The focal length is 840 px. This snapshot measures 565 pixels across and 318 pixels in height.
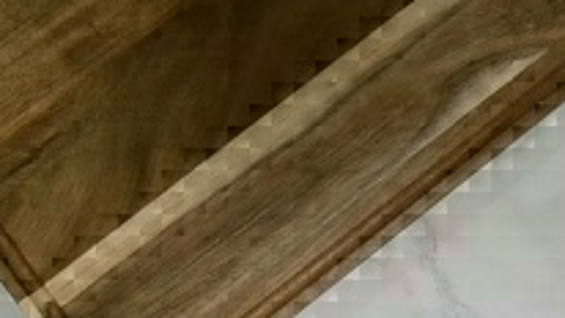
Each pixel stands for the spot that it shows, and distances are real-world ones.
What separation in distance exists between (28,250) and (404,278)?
191mm

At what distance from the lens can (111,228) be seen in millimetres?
436

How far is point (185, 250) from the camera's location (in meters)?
0.43

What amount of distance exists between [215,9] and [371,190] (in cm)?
12.5

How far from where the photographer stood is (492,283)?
43.4cm

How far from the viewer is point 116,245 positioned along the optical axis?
1.427 feet

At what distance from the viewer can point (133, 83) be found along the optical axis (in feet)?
1.45

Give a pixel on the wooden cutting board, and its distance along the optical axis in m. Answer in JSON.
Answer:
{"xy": [176, 116], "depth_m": 0.439}

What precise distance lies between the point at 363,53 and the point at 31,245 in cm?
19.5

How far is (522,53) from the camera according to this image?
42.9 centimetres

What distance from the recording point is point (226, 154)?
0.43m

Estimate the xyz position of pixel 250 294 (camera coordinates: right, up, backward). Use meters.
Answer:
(-0.016, -0.067, -0.429)

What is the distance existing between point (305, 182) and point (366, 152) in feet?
0.11

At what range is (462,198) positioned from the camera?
0.44 metres

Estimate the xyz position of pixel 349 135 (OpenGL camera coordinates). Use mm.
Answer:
(34, 12, -431)
